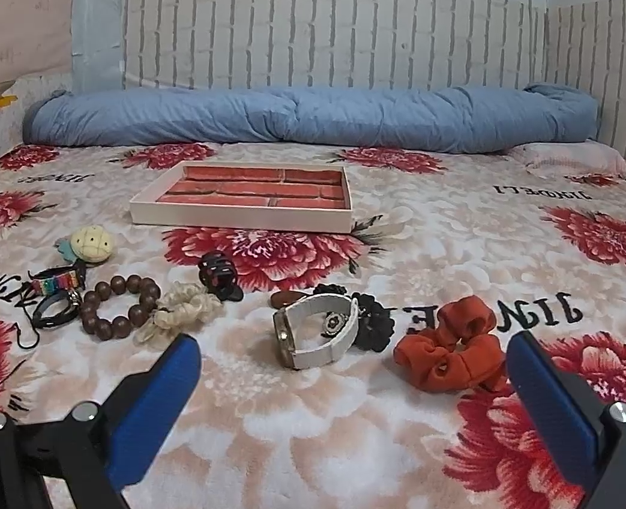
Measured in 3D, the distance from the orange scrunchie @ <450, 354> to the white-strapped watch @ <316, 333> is 123 millimetres.
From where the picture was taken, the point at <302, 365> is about 275 millimetres away.
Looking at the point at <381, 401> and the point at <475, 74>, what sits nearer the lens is the point at <381, 401>.
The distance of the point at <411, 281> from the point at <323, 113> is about 742 millimetres.
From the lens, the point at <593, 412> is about 62 millimetres away.
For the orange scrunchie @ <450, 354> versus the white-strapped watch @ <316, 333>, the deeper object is the white-strapped watch.
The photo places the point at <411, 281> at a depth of 404 millimetres.
